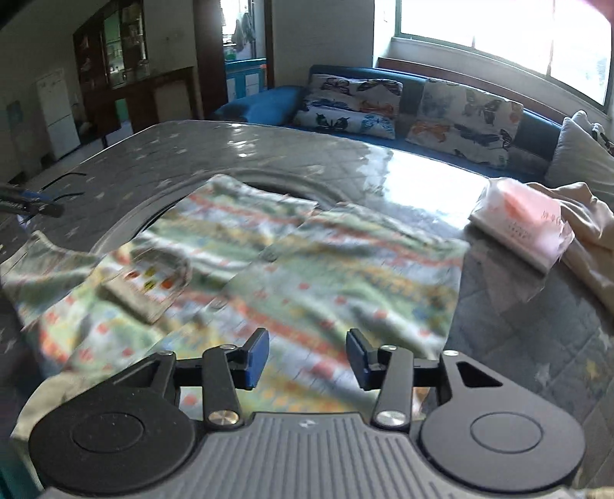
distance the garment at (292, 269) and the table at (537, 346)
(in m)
0.232 m
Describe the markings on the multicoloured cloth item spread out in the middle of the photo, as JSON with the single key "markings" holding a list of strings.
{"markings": ["coloured stripes", "red dots"]}
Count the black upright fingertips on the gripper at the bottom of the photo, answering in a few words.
Two fingertips
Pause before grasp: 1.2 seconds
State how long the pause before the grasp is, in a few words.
1.2 seconds
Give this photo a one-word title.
Laundry
